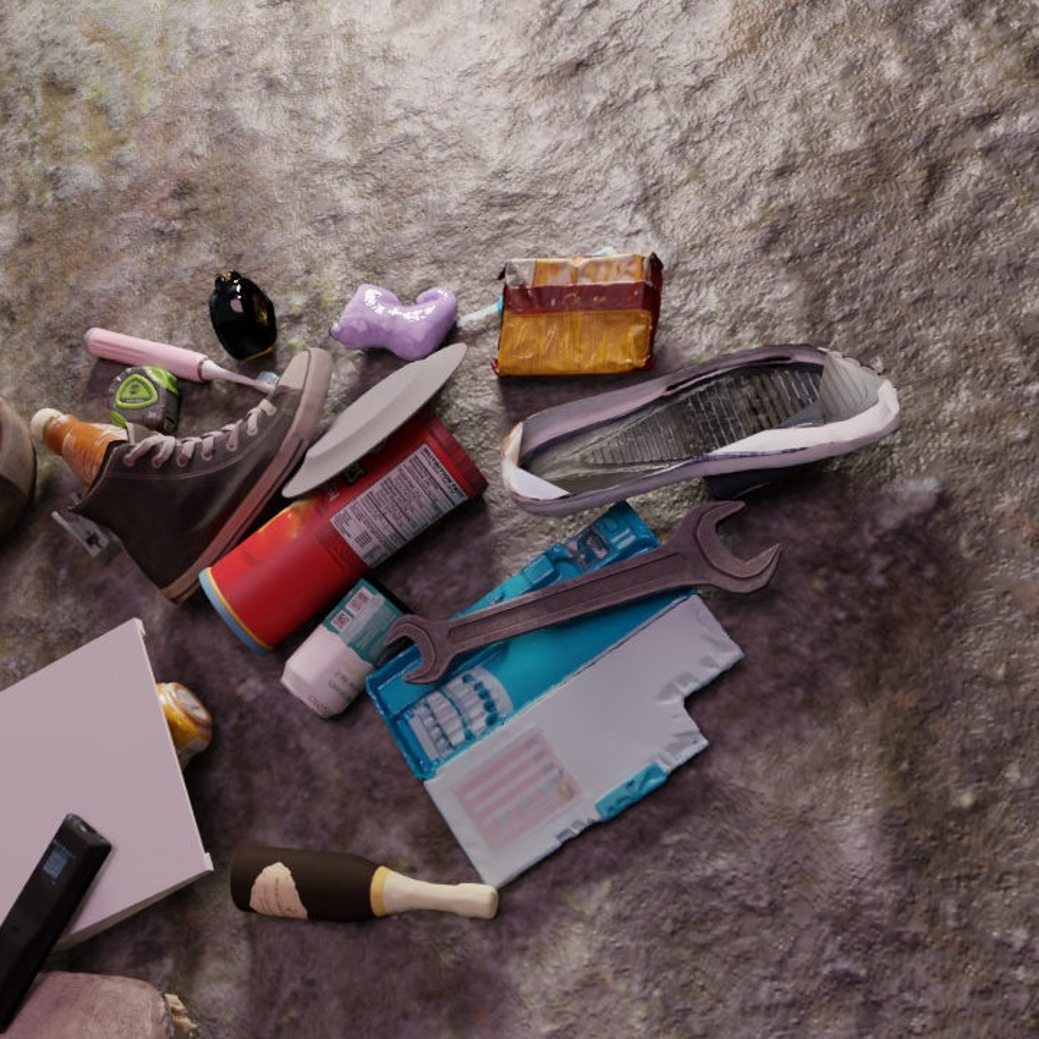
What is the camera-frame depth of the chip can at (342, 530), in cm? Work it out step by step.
Edges: (220, 617), (457, 440)
Physical size across the line of sight: about 22.2 cm
Size in pixels = sqrt((457 - 220)^2 + (617 - 440)^2) = 296 px
Focal length: about 1320 px
Depth = focal length * physical size / size in pixels = 1320 * 22.2 / 296 = 99.0 cm
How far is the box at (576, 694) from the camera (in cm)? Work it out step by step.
Edges: (429, 795), (703, 601)
Physical size across the line of sight: about 22.6 cm
Size in pixels = sqrt((703 - 429)^2 + (795 - 601)^2) = 336 px
Depth = focal length * physical size / size in pixels = 1320 * 22.6 / 336 = 88.8 cm
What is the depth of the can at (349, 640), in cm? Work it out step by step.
Edges: (393, 599), (301, 702)
Physical size across the line of sight: about 10.1 cm
Size in pixels = sqrt((393 - 301)^2 + (702 - 599)^2) = 138 px
Depth = focal length * physical size / size in pixels = 1320 * 10.1 / 138 = 96.6 cm
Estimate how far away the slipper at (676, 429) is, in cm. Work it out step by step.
Edges: (501, 465), (891, 384)
Physical size across the line of sight: about 27.4 cm
Size in pixels = sqrt((891 - 501)^2 + (465 - 384)^2) = 398 px
Depth = focal length * physical size / size in pixels = 1320 * 27.4 / 398 = 90.9 cm
